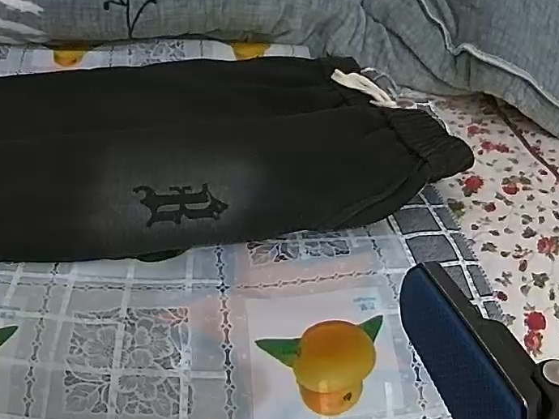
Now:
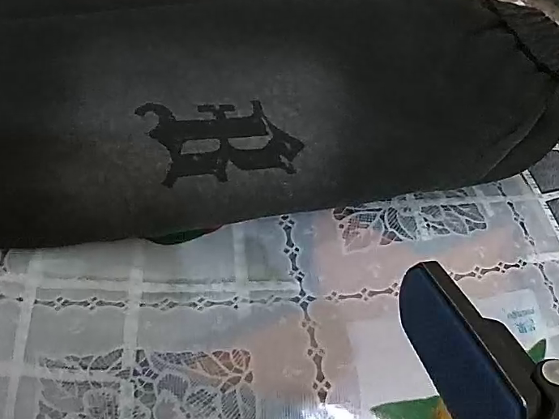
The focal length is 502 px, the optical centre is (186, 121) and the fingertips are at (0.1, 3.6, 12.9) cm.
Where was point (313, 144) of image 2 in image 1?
[233, 205]
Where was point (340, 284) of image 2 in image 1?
[246, 281]
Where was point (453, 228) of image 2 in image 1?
[324, 253]
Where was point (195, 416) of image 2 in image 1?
[156, 338]
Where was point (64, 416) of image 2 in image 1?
[86, 340]
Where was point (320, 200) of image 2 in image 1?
[235, 235]
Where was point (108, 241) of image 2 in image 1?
[115, 258]
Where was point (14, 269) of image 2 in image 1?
[62, 271]
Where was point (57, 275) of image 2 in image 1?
[86, 275]
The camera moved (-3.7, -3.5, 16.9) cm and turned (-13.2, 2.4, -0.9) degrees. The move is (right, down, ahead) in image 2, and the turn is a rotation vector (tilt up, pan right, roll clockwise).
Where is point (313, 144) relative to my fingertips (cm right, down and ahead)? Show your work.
Match in image 1: (233, 205)
Lens distortion: small
With the camera's turn undone = (233, 205) rotated by (13.2, -2.4, 0.9) degrees = (211, 89)
Shift in x = 211 - 313 = -102 px
Pixels from centre = 211 - 186 = 25 px
Depth = (focal length * move right - pixels from centre * move ahead) / shift = (502 * (-3.7) - 25 * 16.9) / (-102) = (-1857.4 - 422.5) / (-102) = -2279.9 / (-102) = 22.4 cm
Right of the camera: about 5.8 cm
Down from the camera: about 1.1 cm
Offset = (right, down, depth) - fingertips = (5.8, 1.1, 22.4) - (0.1, 3.6, 12.9) = (5.7, -2.5, 9.5) cm
Between the fingers? no
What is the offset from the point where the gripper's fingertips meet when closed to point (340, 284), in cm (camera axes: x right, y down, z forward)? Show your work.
Match in image 1: (246, 281)
Lens distortion: large, but it has little effect on this depth
With the camera's turn undone = (246, 281) rotated by (13.2, -2.4, 0.9) degrees = (221, 161)
Shift in y = 161 - 284 = -123 px
Pixels from centre = 161 - 121 = 40 px
Depth = (focal length * move down - pixels from centre * move ahead) / shift = (502 * (-3.5) - 40 * 16.9) / (-123) = (-1757 - 676) / (-123) = -2433 / (-123) = 19.8 cm
Right of the camera: about 6.5 cm
Down from the camera: about 6.9 cm
Offset = (right, down, depth) - fingertips = (6.5, 6.9, 19.8) - (0.1, 3.6, 12.9) = (6.4, 3.3, 6.9) cm
Between the fingers? no
